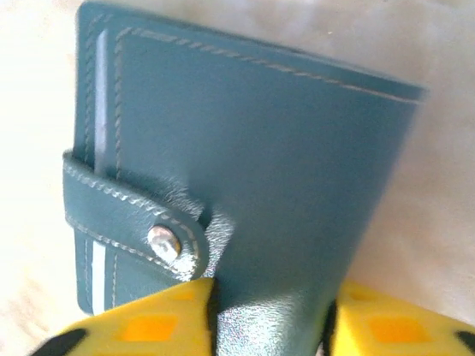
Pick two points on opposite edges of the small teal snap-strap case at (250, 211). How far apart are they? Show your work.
Physical size ≈ 8.3 cm
Opposite edges: (64, 158), (357, 242)
Apparent size = √((357 - 64)² + (242 - 158)²) = 305 px
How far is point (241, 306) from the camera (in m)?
0.088
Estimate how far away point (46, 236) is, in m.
0.128
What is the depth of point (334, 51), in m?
0.075
